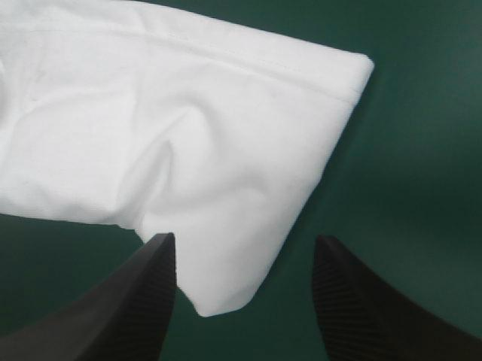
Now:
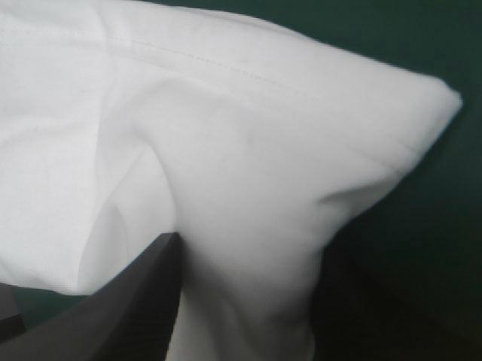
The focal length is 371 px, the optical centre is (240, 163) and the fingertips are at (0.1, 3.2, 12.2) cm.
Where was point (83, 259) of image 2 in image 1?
[121, 187]
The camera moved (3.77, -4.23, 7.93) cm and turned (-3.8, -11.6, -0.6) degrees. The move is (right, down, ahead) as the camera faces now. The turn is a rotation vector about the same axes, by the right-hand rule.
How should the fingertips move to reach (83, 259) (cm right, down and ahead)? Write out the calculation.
Match in image 1: (121, 187)
Lens distortion: small
With the camera's turn undone = (121, 187) rotated by (3.8, 11.6, 0.6) degrees = (200, 161)
Shift in x = 200 - 83 = 117 px
Pixels from centre = 200 - 240 = -40 px
Depth = (focal length × move right - pixels from centre × move ahead) / shift = (371 × 3.77 - (-40) × 7.93) / 117 = (1398.67 - (-317.2)) / 117 = 1715.87 / 117 = 14.7 cm
Right of the camera = (x - centre x) × depth / focal length = (83 - 240) × 14.7 / 371 = -6.2 cm
Down from the camera = (y - centre y) × depth / focal length = (259 - 163) × 14.7 / 371 = 3.8 cm
Offset = (right, down, depth) - fingertips = (-6.2, 3.8, 14.7) - (0.1, 3.2, 12.2) = (-6.3, 0.6, 2.5) cm
Would the fingertips close on that exact spot? no
